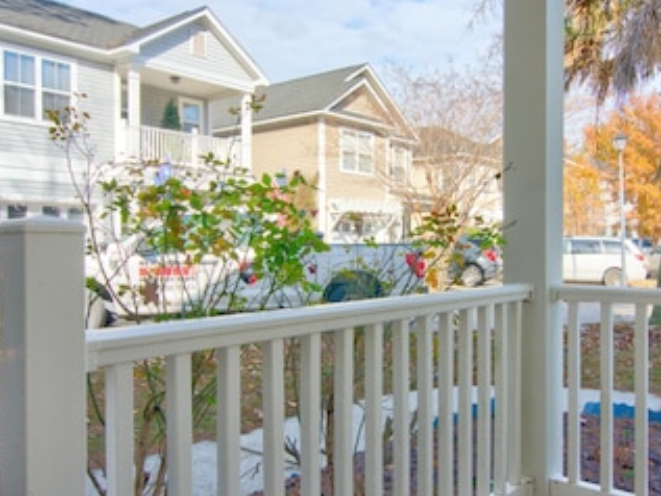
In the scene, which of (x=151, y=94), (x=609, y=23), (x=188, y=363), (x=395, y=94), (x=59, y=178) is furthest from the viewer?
(x=395, y=94)

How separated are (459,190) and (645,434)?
26.7 feet

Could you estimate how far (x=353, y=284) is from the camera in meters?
2.38

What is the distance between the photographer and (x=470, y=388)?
2020mm

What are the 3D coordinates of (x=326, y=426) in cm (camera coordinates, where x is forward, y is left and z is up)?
(224, 1, -63)

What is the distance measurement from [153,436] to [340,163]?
35.2ft

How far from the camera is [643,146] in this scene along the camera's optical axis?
11.4 metres

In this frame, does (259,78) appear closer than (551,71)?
No

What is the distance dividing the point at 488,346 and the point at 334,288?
24.9 inches

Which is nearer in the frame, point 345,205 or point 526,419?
point 526,419

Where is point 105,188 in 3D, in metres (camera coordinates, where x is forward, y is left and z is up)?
(1.82, 0.62, 0.16)

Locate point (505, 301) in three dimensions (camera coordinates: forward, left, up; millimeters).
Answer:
(2204, -620, -188)

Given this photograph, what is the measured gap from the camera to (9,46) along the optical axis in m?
7.83

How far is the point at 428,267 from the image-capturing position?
2.45m

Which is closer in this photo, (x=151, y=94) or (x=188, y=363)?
(x=188, y=363)

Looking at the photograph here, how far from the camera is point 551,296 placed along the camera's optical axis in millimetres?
2316

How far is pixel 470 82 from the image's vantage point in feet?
36.0

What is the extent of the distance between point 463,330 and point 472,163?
28.4 feet

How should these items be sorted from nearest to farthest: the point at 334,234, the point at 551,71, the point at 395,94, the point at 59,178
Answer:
the point at 551,71
the point at 334,234
the point at 59,178
the point at 395,94

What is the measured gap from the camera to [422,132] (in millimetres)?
11300

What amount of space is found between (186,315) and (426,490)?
87 cm

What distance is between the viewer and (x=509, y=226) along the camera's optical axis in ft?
7.79

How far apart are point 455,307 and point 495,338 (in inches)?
19.0
